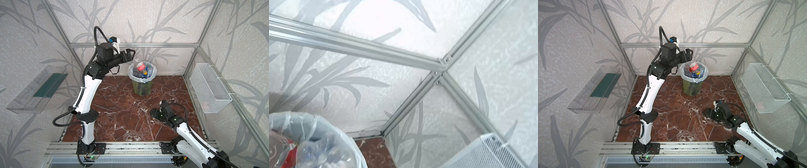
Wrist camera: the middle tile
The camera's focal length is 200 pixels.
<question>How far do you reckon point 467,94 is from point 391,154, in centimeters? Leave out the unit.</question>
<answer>37.9</answer>
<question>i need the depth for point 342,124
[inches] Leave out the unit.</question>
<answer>28.8</answer>
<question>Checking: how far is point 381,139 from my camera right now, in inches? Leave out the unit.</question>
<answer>34.4</answer>
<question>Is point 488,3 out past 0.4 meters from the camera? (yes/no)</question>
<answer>yes</answer>
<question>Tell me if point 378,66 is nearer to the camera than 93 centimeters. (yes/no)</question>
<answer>yes</answer>
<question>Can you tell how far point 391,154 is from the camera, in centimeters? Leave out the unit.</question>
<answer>85.6</answer>
